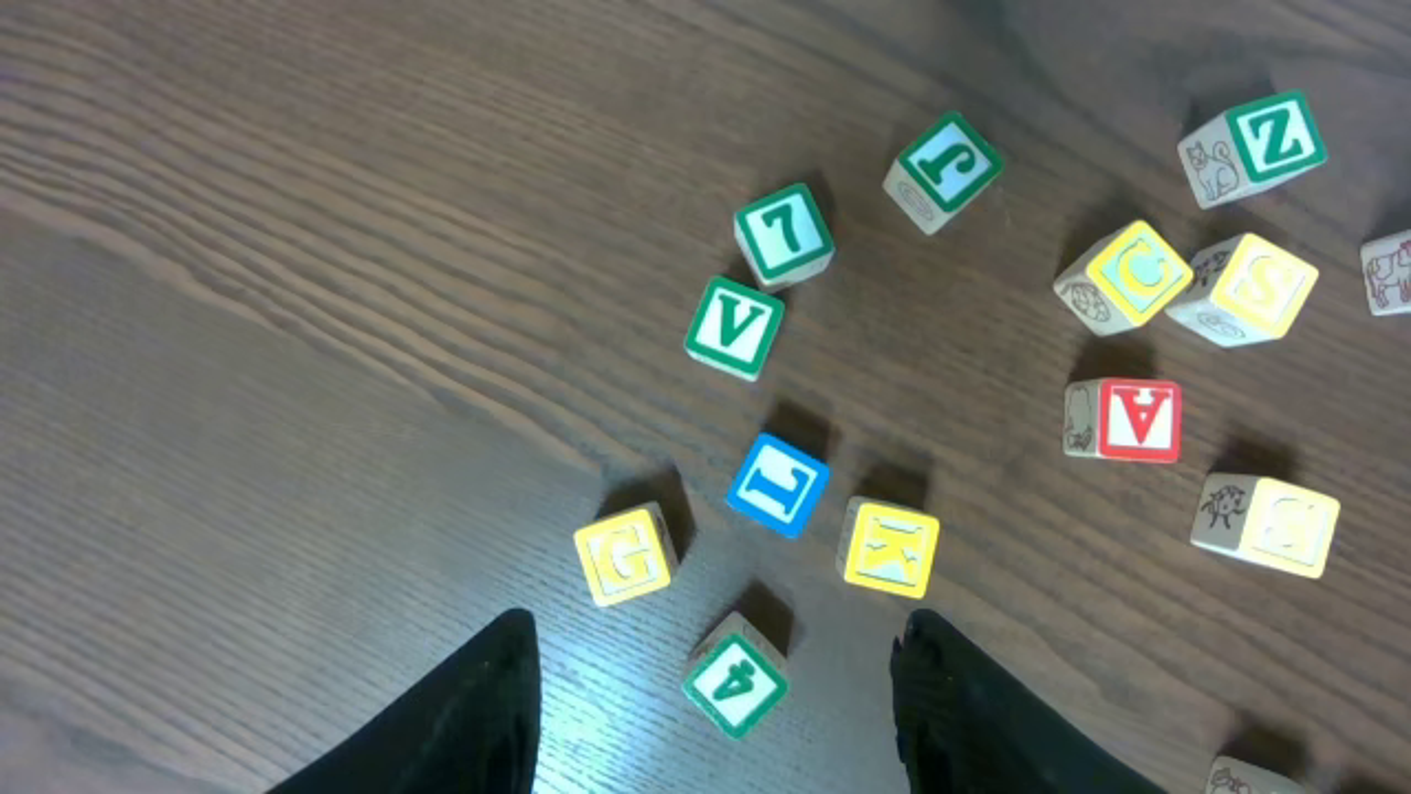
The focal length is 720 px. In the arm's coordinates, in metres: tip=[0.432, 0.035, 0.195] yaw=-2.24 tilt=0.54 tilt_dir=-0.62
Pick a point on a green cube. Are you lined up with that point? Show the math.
Green cube: at (737, 320)
Spot straight below the gripper: (722, 518)
Error right in the picture: about 0.006 m
Error up in the picture: about 0.076 m
Picture right, in the arm's axes = (cos(yaw), sin(yaw)) = (cos(-2.24), sin(-2.24)) = (-0.620, -0.784)
Picture up, in the arm's axes = (-sin(yaw), cos(yaw)) = (0.784, -0.620)
Move = error right * picture right + error up * picture up = 0.006 * (-0.620, -0.784) + 0.076 * (0.784, -0.620) = (0.056, -0.052) m
Target = tip + move = (0.432, 0.035) + (0.056, -0.052) = (0.488, -0.017) m
Length of the move = sqrt(0.056^2 + (-0.052)^2) = 0.076 m
Lined up (within 0.02 m)? 0.076 >= 0.02, so no
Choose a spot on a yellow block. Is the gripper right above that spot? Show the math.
Yellow block: at (625, 559)
Spot straight below the gripper: (722, 518)
Error right in the picture: about -0.036 m
Error up in the picture: about -0.013 m
Picture right, in the arm's axes = (cos(yaw), sin(yaw)) = (cos(-2.24), sin(-2.24)) = (-0.620, -0.784)
Picture up, in the arm's axes = (-sin(yaw), cos(yaw)) = (0.784, -0.620)
Move = error right * picture right + error up * picture up = -0.036 * (-0.620, -0.784) + (-0.013) * (0.784, -0.620) = (0.012, 0.036) m
Target = tip + move = (0.432, 0.035) + (0.012, 0.036) = (0.444, 0.071) m
Length of the move = sqrt(0.012^2 + 0.036^2) = 0.038 m
Lined up (within 0.02 m)? 0.038 >= 0.02, so no
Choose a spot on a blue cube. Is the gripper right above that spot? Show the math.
Blue cube: at (781, 481)
Spot straight below the gripper: (722, 518)
Error right in the picture: about 0.022 m
Error up in the picture: about 0.016 m
Picture right, in the arm's axes = (cos(yaw), sin(yaw)) = (cos(-2.24), sin(-2.24)) = (-0.620, -0.784)
Picture up, in the arm's axes = (-sin(yaw), cos(yaw)) = (0.784, -0.620)
Move = error right * picture right + error up * picture up = 0.022 * (-0.620, -0.784) + 0.016 * (0.784, -0.620) = (-0.001, -0.027) m
Target = tip + move = (0.432, 0.035) + (-0.001, -0.027) = (0.431, 0.008) m
Length of the move = sqrt((-0.001)^2 + (-0.027)^2) = 0.027 m
Lined up (within 0.02 m)? 0.027 >= 0.02, so no
